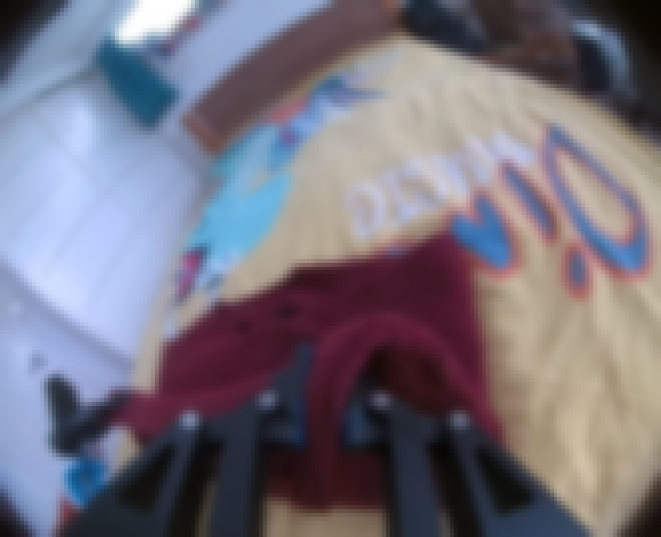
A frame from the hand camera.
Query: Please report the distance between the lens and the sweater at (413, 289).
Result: 19.9 centimeters
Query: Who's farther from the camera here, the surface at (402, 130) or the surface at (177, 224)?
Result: the surface at (177, 224)
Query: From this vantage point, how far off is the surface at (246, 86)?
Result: 114.5 centimeters
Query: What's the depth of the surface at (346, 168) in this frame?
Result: 42.4 centimeters
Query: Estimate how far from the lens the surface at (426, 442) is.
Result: 6.2 centimeters
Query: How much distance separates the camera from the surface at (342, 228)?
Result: 33.6 centimeters
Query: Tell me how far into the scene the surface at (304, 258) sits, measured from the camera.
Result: 34.3 centimeters
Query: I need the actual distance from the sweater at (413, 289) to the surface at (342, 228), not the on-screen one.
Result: 16.4 centimeters
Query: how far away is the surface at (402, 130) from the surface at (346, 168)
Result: 13.7 centimeters
